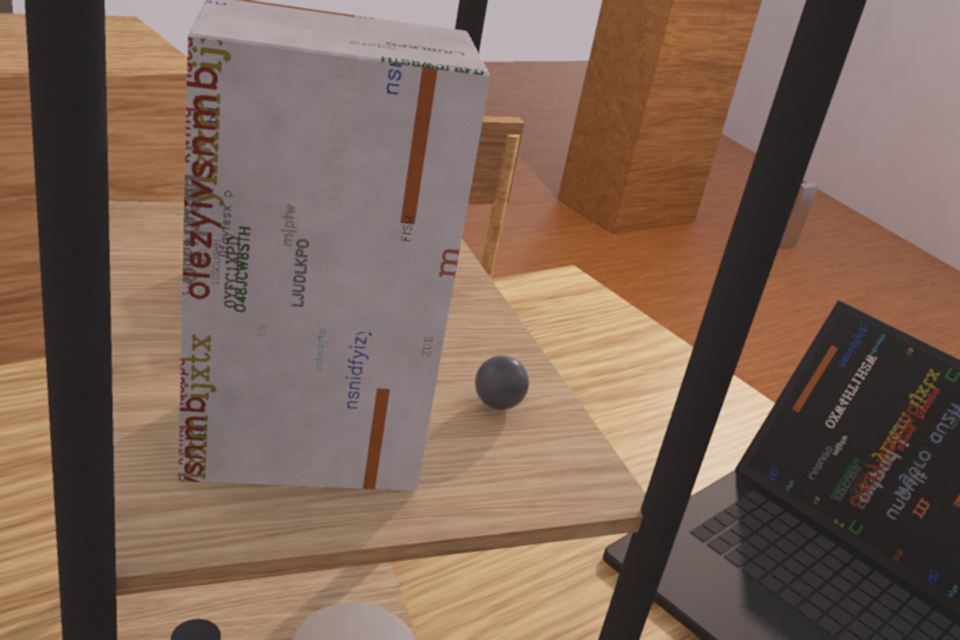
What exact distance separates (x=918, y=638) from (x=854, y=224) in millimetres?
3782

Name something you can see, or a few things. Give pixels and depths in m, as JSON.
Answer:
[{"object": "box", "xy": [319, 241], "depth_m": 0.323}]

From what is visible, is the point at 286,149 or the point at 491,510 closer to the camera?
the point at 286,149

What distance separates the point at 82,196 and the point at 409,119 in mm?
107

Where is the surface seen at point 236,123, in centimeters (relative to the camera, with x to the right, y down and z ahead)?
(-7.7, -6.2, 29.9)

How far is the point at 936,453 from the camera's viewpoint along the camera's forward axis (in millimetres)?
877

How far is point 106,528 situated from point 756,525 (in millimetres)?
722

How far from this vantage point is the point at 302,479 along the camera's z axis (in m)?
0.373

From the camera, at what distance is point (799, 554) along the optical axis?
0.874 m

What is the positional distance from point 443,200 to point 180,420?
0.129m

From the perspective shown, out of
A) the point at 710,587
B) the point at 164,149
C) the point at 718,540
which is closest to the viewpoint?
the point at 710,587

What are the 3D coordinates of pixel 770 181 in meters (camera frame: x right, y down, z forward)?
(0.098, -0.047, 0.319)

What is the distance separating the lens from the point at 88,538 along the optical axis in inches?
11.69

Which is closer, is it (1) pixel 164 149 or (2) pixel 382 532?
(2) pixel 382 532

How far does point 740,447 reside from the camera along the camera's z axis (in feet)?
3.402

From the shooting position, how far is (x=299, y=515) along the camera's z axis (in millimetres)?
361

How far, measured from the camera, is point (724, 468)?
0.997 metres

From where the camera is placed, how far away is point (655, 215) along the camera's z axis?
3786mm
